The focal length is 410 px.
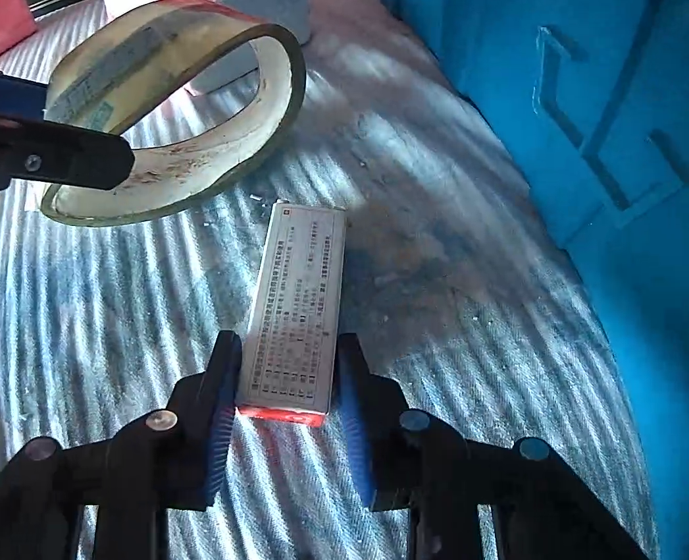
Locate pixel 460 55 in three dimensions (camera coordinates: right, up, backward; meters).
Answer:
(0.067, 0.117, -0.187)

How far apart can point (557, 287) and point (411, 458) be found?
0.109 m

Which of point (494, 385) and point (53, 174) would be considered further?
point (494, 385)

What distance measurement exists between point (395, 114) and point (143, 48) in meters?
0.127

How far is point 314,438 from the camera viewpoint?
4.74 inches

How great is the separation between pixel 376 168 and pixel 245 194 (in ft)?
0.193

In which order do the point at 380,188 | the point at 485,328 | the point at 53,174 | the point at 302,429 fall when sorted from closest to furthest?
the point at 53,174 → the point at 302,429 → the point at 485,328 → the point at 380,188

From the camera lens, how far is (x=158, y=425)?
0.074 m

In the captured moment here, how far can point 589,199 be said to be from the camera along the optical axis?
130 millimetres

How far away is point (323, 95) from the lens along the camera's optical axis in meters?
0.198

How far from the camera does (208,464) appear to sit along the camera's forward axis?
0.071 m

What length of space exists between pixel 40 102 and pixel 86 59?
3.7 centimetres

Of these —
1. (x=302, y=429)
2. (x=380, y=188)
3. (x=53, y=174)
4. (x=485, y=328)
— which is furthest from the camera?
(x=380, y=188)

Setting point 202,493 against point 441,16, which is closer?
point 202,493

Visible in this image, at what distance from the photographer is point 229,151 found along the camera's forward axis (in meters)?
0.162

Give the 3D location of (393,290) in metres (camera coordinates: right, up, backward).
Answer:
(0.018, -0.004, -0.147)

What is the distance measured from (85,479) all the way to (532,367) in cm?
14.1

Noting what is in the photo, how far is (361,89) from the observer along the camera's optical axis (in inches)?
7.91

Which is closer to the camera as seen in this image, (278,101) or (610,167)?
(610,167)

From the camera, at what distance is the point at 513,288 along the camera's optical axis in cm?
15.0

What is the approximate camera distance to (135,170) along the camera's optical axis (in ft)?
0.502

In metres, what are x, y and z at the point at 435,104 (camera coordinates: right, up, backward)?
(0.051, 0.092, -0.199)

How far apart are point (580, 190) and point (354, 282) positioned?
96 mm
